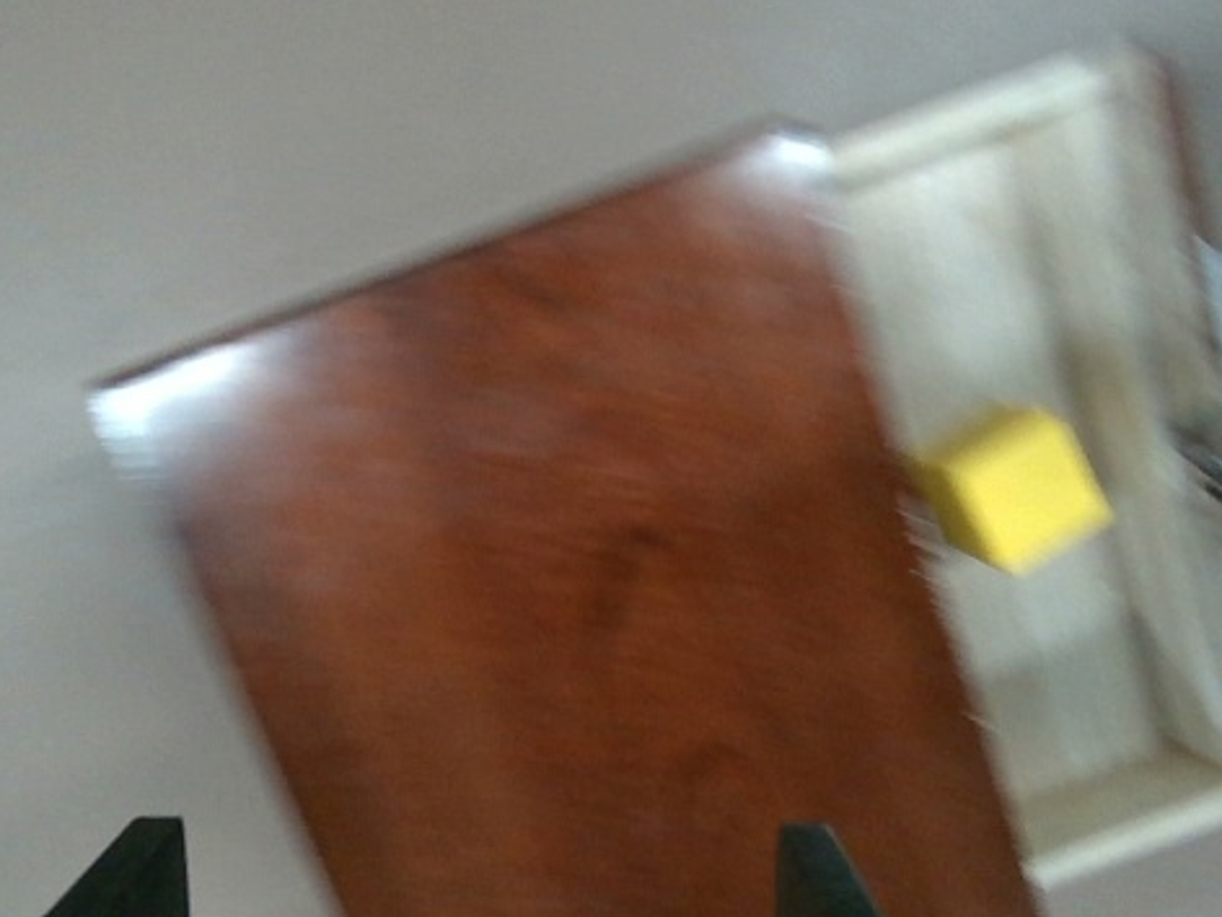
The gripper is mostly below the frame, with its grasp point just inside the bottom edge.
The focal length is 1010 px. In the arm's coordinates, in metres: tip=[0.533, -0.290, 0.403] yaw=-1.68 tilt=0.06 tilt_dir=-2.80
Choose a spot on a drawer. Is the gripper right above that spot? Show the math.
Drawer: at (1055, 330)
Going straight down, the gripper lands at: (501, 586)
Offset right in the picture ≈ 0.257 m
Offset up in the picture ≈ 0.092 m
Picture right, in the arm's axes = (cos(yaw), sin(yaw)) = (cos(-1.68), sin(-1.68)) = (-0.109, -0.994)
Picture up, in the arm's axes = (-sin(yaw), cos(yaw)) = (0.994, -0.109)
Move = offset right * picture right + offset up * picture up = 0.257 * (-0.109, -0.994) + 0.092 * (0.994, -0.109) = (0.063, -0.265) m
Target = tip + move = (0.533, -0.290) + (0.063, -0.265) = (0.596, -0.555) m
Length of the move = sqrt(0.063^2 + (-0.265)^2) = 0.272 m
Lined up (within 0.02 m)? 0.272 >= 0.02, so no
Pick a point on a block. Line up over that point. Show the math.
Block: at (1016, 490)
Going straight down, the gripper lands at: (501, 586)
Offset right in the picture ≈ 0.222 m
Offset up in the picture ≈ 0.022 m
Picture right, in the arm's axes = (cos(yaw), sin(yaw)) = (cos(-1.68), sin(-1.68)) = (-0.109, -0.994)
Picture up, in the arm's axes = (-sin(yaw), cos(yaw)) = (0.994, -0.109)
Move = offset right * picture right + offset up * picture up = 0.222 * (-0.109, -0.994) + 0.022 * (0.994, -0.109) = (-0.002, -0.223) m
Target = tip + move = (0.533, -0.290) + (-0.002, -0.223) = (0.531, -0.513) m
Length of the move = sqrt((-0.002)^2 + (-0.223)^2) = 0.223 m
Already lined up (within 0.02 m)? 0.223 >= 0.02, so no
